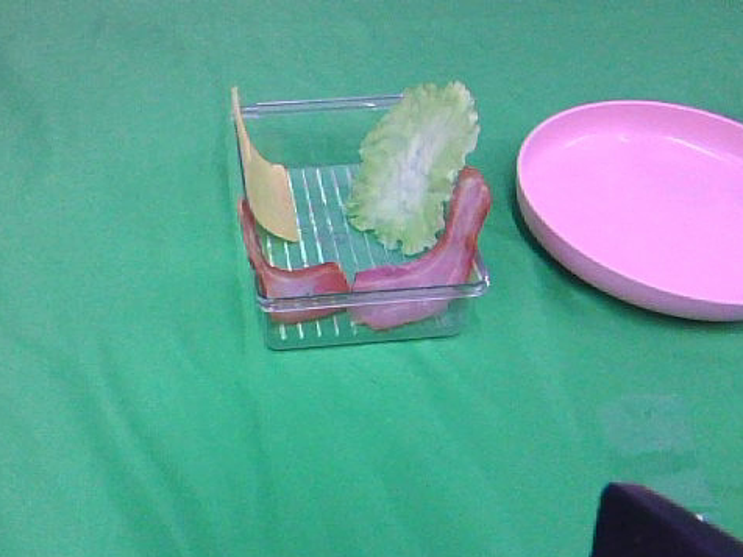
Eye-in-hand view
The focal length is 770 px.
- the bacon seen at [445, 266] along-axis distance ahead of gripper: 13.9in
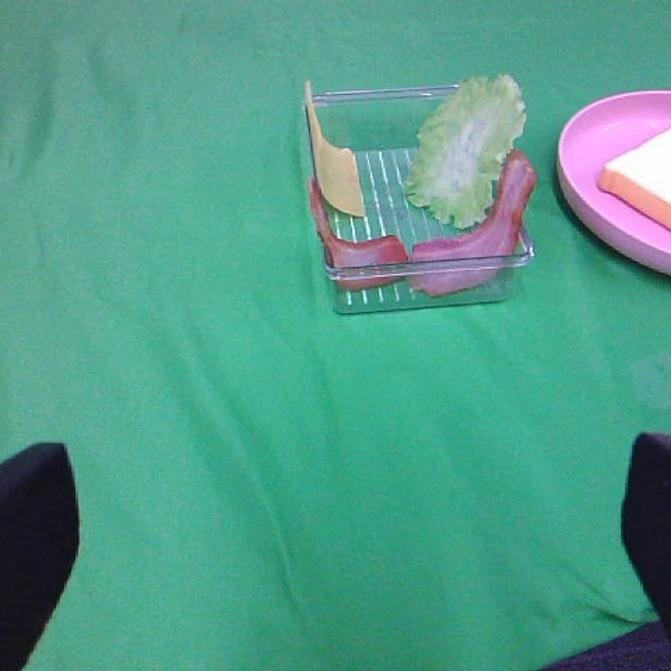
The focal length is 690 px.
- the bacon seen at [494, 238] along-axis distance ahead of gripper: 14.3in
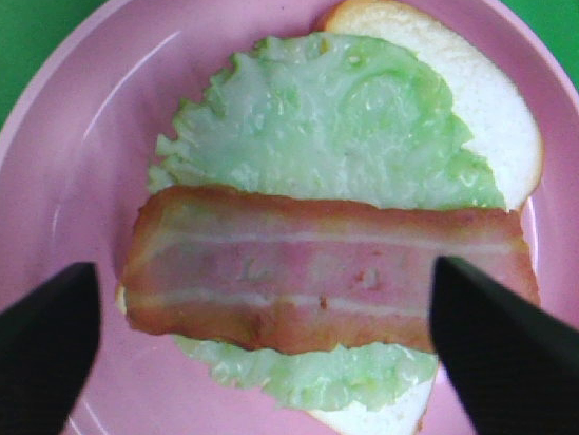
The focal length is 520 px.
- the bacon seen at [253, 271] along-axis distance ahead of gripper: 1.1in
